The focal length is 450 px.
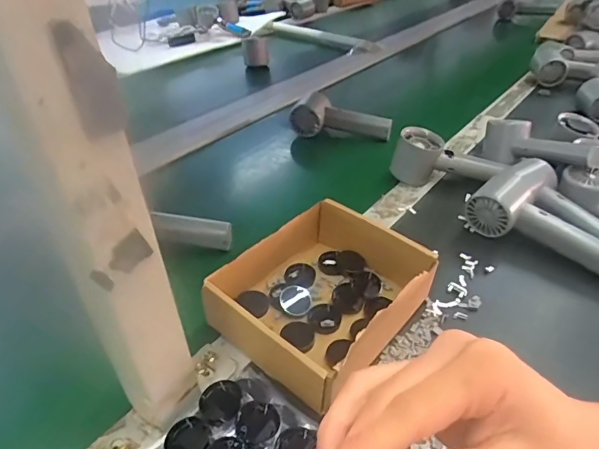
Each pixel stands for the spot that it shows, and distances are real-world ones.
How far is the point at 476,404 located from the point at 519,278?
31.5 centimetres

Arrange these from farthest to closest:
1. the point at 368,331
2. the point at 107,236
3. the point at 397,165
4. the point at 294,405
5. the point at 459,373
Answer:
the point at 397,165, the point at 294,405, the point at 368,331, the point at 107,236, the point at 459,373

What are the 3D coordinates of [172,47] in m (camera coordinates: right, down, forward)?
(-0.310, -0.432, 1.114)

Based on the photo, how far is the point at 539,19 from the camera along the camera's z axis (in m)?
1.338

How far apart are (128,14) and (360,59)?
586 mm

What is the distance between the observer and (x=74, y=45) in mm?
181

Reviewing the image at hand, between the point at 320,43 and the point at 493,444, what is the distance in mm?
1139

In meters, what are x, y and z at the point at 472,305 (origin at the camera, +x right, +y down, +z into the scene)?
(0.165, 0.077, 0.420)

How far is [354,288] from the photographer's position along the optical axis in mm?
427

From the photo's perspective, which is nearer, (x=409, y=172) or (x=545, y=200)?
(x=545, y=200)

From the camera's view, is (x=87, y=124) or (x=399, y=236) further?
(x=399, y=236)

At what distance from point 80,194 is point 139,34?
3.544 ft

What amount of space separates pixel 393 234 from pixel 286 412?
0.188m

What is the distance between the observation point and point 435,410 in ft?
0.620

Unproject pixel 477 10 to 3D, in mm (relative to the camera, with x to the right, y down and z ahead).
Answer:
(631, -759, 1583)

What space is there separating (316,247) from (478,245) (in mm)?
185

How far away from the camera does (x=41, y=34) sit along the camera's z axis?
0.568 feet

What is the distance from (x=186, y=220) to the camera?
1.582ft

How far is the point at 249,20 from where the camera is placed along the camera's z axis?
1315 mm

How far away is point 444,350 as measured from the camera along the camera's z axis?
220 millimetres

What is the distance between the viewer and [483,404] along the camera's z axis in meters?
0.190

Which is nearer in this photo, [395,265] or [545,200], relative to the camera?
[395,265]

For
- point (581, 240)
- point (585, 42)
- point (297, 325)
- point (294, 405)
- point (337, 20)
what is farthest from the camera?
point (337, 20)
